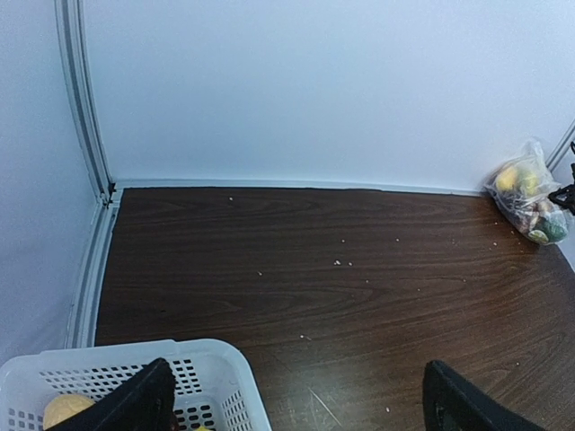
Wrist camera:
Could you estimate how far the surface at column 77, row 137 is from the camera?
~398 millimetres

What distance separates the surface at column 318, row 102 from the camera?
~486 millimetres

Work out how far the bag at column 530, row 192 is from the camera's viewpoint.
~613 millimetres

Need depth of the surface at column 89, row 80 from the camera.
~357 millimetres

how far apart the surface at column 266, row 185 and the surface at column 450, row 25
~454 millimetres

